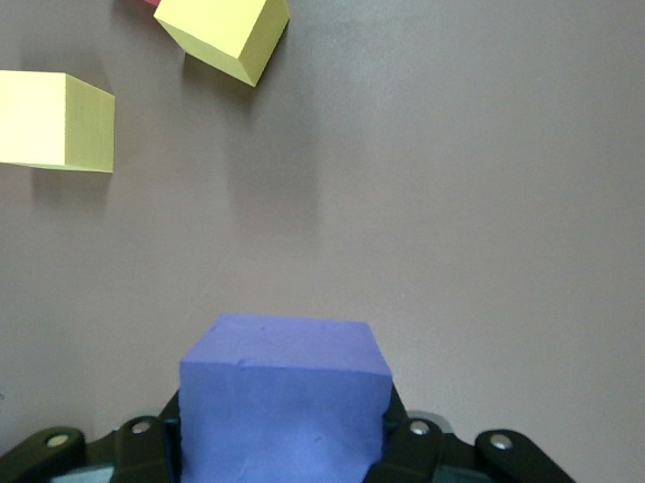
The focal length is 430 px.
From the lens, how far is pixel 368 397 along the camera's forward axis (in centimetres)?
12.2

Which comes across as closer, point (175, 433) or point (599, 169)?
point (175, 433)

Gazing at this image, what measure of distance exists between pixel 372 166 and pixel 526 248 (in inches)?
5.36

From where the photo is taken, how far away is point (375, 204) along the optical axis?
1.113 feet

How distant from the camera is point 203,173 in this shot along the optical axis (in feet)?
1.125

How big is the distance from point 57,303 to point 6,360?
0.228ft

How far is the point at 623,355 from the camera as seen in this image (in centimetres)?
34.0

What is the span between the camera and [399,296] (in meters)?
0.344

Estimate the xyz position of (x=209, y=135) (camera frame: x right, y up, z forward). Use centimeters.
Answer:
(-8.9, 8.4, 34.1)

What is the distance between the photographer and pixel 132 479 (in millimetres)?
86

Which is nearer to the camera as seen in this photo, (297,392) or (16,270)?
(297,392)

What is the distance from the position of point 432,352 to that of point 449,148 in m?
0.161

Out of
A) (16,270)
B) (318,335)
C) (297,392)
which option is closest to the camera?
(297,392)

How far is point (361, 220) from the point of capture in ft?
1.118

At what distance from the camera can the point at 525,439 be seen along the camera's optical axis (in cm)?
10.9

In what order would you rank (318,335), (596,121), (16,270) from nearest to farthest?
(318,335) → (596,121) → (16,270)

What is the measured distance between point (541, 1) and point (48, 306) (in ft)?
1.511

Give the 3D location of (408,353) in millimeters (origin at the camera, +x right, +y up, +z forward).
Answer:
(69, -90, 347)

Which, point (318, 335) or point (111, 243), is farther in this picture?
point (111, 243)

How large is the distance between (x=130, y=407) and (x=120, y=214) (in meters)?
0.164

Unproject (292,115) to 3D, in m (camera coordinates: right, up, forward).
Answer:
(-0.024, 0.099, 0.337)

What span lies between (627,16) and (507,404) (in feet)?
1.019

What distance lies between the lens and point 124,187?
13.63 inches
